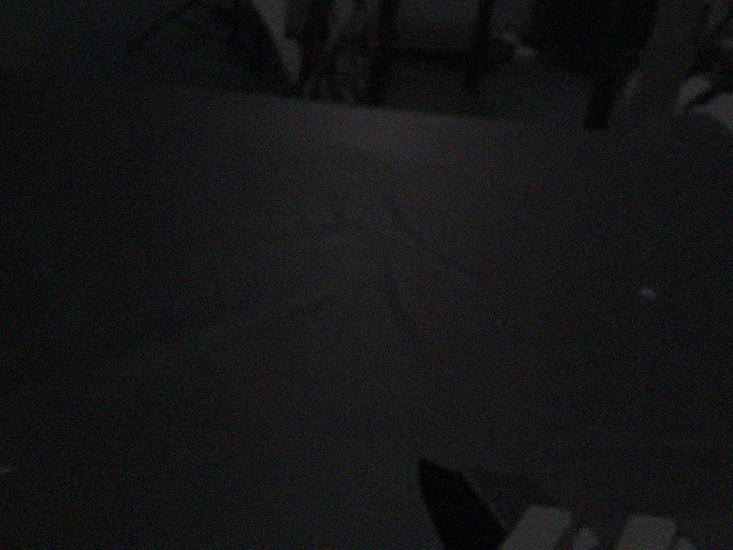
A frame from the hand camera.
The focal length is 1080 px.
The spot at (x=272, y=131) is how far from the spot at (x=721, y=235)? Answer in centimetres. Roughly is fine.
Approx. 22 centimeters.
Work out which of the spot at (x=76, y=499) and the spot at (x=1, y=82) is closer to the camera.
The spot at (x=76, y=499).
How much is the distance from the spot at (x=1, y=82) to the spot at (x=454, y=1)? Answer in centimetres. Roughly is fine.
Approx. 349 centimeters.
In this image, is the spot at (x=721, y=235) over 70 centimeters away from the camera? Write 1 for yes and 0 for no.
0
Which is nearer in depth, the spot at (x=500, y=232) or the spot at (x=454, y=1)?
The spot at (x=500, y=232).
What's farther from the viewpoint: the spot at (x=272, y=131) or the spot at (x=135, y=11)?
The spot at (x=135, y=11).
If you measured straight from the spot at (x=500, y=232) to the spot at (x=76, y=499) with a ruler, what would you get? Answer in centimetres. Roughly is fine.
Approx. 25 centimeters.
